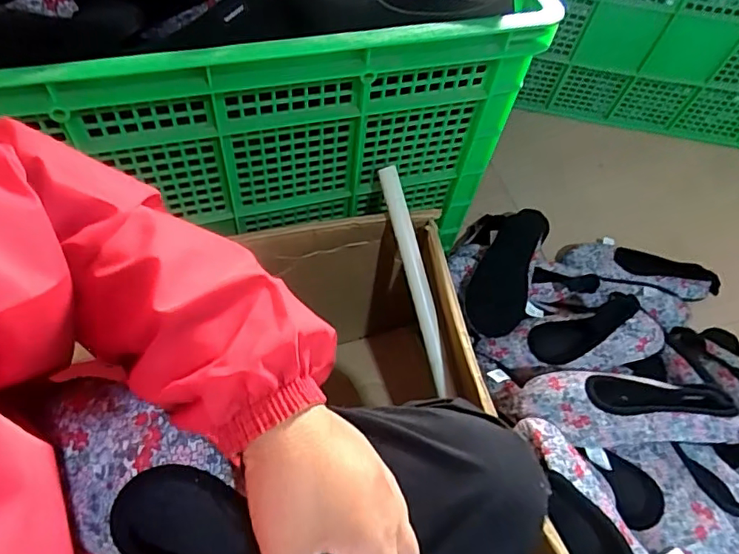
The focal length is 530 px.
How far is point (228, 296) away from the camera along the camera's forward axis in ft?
0.99

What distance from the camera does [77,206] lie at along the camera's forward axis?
305 mm

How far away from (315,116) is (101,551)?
442 mm

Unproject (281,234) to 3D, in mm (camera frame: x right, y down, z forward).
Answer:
(-112, -55, 670)

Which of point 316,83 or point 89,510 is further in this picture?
point 316,83

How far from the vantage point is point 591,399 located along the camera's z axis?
2.217 feet

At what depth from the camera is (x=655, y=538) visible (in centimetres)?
63.7

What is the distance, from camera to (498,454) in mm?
390

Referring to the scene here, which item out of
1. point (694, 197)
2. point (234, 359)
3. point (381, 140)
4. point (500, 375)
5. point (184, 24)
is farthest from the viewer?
point (694, 197)

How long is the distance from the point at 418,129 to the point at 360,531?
48.9cm

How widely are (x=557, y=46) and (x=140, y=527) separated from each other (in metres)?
1.16

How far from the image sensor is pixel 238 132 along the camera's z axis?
564 mm

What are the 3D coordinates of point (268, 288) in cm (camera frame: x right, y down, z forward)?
(-5.9, 0.6, 30.7)

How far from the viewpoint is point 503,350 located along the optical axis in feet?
2.63

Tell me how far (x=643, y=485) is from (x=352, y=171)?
1.700 feet

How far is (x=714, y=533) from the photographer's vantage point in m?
0.62

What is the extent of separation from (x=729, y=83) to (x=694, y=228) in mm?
317

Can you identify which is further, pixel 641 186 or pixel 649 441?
pixel 641 186

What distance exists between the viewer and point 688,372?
0.79 metres

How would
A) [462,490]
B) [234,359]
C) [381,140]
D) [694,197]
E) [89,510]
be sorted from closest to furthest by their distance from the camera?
[234,359] < [89,510] < [462,490] < [381,140] < [694,197]

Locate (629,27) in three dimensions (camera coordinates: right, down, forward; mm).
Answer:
(522, -504, 1078)

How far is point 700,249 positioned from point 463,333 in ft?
2.71
